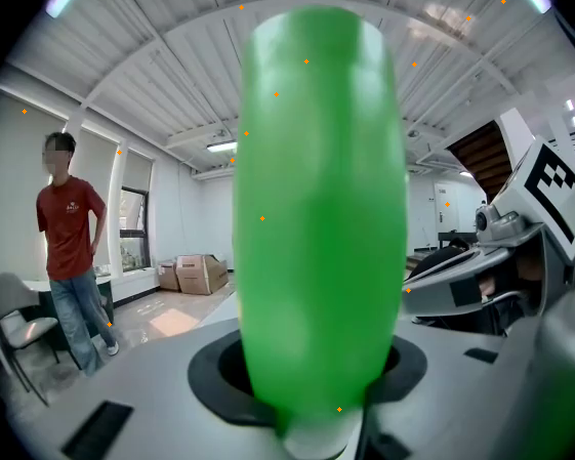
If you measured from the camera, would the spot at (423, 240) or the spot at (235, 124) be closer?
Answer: the spot at (235, 124)
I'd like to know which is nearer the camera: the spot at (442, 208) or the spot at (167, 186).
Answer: the spot at (167, 186)
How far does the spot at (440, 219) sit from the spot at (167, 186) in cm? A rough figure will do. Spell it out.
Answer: six hundred sixty-two centimetres
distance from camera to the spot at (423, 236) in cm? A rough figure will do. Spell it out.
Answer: three hundred seventeen centimetres
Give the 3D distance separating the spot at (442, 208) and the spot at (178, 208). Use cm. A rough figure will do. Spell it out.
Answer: six hundred sixty-one centimetres
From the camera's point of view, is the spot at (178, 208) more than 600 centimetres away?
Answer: no
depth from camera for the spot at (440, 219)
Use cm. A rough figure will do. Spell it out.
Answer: three hundred ten centimetres
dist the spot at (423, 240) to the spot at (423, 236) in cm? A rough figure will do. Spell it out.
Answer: eleven centimetres
